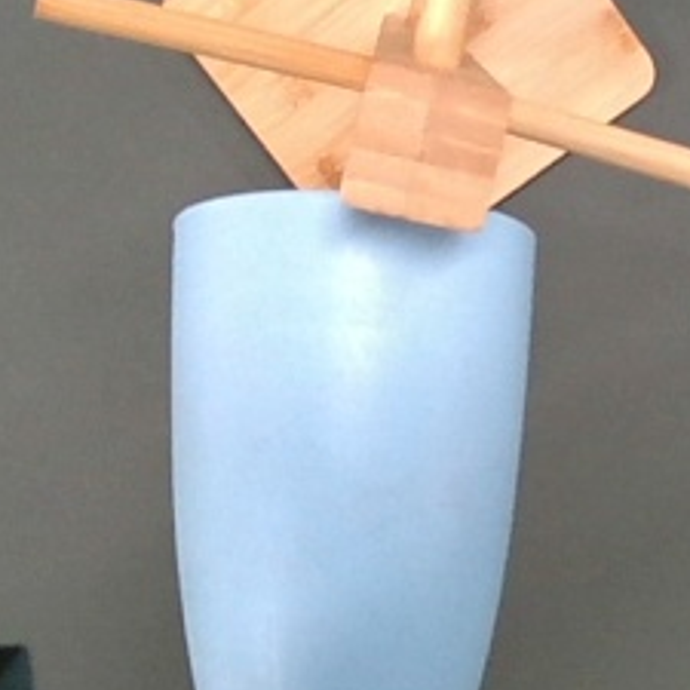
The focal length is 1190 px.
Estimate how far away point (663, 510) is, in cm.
58.4
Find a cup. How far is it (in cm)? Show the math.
Position in the image: (351, 348)
Edge pixels: (172, 472), (512, 486)
Size in the image = sqrt((512 - 172)^2 + (486 - 472)^2) = 340 px
True size: about 6.9 cm
Depth = focal length * true size / size in the image = 1190 * 6.9 / 340 = 24.1 cm
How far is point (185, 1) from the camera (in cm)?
51.2
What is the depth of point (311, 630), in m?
0.222
